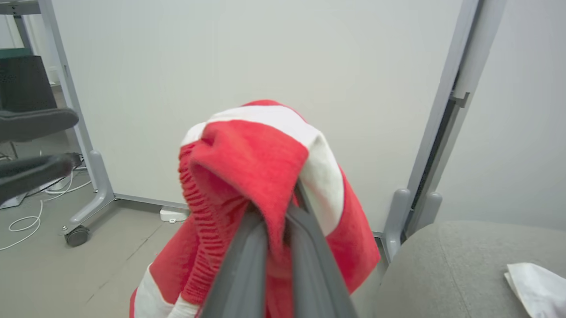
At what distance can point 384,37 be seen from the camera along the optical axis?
1.626ft

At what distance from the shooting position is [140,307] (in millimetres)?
139

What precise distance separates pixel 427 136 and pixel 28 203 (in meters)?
1.392

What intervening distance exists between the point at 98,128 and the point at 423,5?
90.1cm

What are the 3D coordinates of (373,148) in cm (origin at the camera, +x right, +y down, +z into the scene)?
(22.4, -2.5, 60.3)

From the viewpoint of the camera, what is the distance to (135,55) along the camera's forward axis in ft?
1.972

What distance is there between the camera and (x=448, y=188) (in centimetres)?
61.3

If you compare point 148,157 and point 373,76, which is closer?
point 373,76

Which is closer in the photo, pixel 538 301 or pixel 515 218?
pixel 538 301

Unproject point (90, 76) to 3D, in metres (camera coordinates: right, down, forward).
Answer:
(-0.535, -0.230, 0.648)

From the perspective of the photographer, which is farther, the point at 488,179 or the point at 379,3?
the point at 488,179

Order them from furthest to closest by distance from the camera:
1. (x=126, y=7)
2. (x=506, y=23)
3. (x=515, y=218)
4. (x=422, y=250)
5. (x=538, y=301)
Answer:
(x=515, y=218), (x=126, y=7), (x=506, y=23), (x=422, y=250), (x=538, y=301)

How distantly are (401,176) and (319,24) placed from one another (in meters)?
0.420

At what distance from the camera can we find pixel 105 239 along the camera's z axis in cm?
73.5

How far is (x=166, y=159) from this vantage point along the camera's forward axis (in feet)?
2.377

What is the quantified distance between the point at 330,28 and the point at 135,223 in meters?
0.844

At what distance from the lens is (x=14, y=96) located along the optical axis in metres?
1.429

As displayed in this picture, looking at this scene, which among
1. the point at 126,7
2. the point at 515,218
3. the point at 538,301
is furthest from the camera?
the point at 515,218

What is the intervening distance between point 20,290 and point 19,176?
2.548ft

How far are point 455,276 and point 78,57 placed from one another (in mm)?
944

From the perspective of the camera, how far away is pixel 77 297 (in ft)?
1.848

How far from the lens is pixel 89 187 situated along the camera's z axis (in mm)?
992

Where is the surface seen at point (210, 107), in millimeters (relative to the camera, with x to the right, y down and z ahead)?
(-191, -135, 629)
